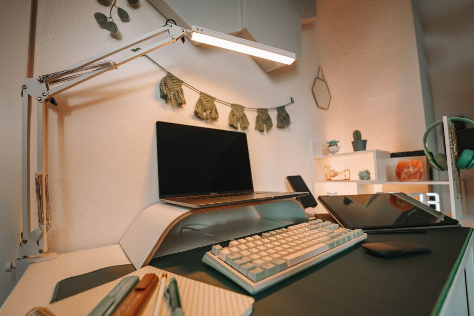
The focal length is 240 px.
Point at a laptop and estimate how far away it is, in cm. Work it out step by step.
Location: (206, 167)
Endpoints: (156, 145), (307, 194)
Size in the image = sqrt((307 - 156)^2 + (194 - 145)^2) = 159 px
Actual size ≈ 40.5 cm
Distance = focal length * actual size / size in the image = 240 * 40.5 / 159 = 61.1 cm
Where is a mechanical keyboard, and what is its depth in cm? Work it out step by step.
Location: (280, 253)
Endpoints: (203, 262), (366, 233)
Size in the image = sqrt((366 - 203)^2 + (262 - 233)^2) = 166 px
Actual size ≈ 24.6 cm
Distance = focal length * actual size / size in the image = 240 * 24.6 / 166 = 35.6 cm
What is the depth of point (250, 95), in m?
0.854
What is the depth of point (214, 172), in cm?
64.2
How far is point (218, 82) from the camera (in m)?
0.758
